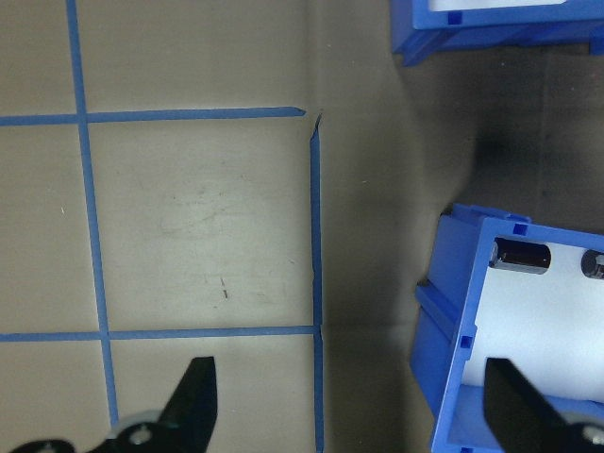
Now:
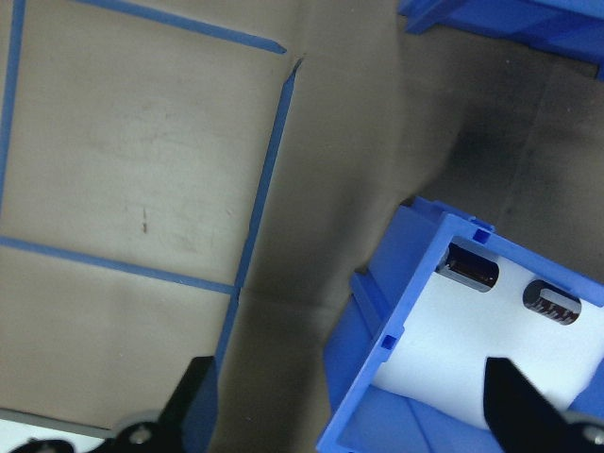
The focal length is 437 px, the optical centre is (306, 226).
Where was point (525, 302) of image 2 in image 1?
[584, 272]
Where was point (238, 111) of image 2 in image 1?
[278, 174]
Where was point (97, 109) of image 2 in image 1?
[164, 205]
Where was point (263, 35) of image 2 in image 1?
[283, 105]
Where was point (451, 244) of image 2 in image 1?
[498, 239]
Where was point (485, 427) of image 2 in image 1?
[583, 400]
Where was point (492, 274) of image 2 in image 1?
[544, 255]
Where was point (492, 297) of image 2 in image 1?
[551, 276]
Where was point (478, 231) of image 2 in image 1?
[516, 226]
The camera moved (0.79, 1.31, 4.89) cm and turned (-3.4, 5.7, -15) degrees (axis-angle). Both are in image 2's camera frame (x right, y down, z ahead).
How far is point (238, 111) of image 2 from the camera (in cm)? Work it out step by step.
Match in image 1: (278, 174)
Lens distortion: small
With the camera's turn undone = (278, 174) rotated by (3.4, -5.7, 15) degrees = (252, 136)
Shift in y = 136 - 111 = 25 px
Pixels from centre = 136 - 226 = -90 px
Depth = (focal length * move down - pixels from centre * move ahead) / shift = (437 * 1.31 - (-90) * 4.89) / 25 = (572.47 - (-440.1)) / 25 = 1012.57 / 25 = 40.5 cm
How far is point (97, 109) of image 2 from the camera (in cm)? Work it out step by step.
Match in image 1: (164, 205)
Lens distortion: small
With the camera's turn undone = (164, 205) rotated by (3.4, -5.7, 15) degrees = (128, 134)
Shift in x = 128 - 97 = 31 px
Pixels from centre = 128 - 306 = -178 px
Depth = (focal length * move right - pixels from centre * move ahead) / shift = (437 * 0.79 - (-178) * 4.89) / 31 = (345.23 - (-870.42)) / 31 = 1215.65 / 31 = 39.2 cm
